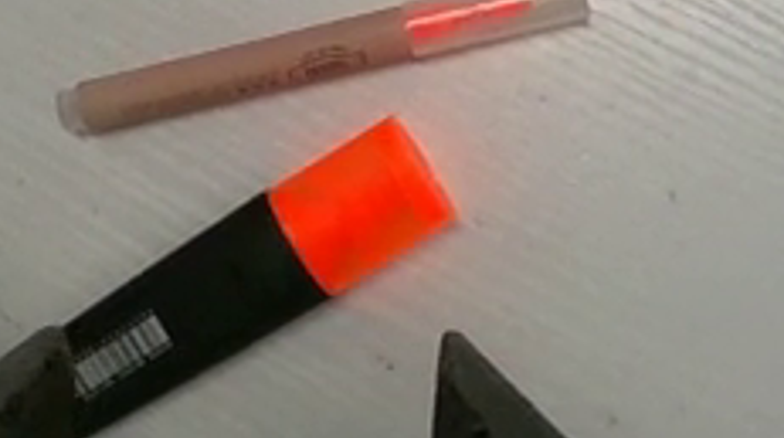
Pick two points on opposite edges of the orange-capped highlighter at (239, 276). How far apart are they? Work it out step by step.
Physical size ≈ 2.5 cm
Endpoints: (210, 228), (269, 327)
Size in the image = √((269 − 210)² + (327 − 228)²) = 115 px
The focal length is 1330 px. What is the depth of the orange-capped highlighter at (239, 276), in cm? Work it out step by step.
Depth = focal length × physical size / size in the image = 1330 × 2.5 / 115 = 28.9 cm
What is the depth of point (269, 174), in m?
0.300
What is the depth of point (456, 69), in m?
0.291
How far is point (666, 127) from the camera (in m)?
0.284
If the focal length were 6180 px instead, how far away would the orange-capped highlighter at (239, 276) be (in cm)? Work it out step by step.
Depth = focal length × physical size / size in the image = 6180 × 2.5 / 115 = 134.3 cm
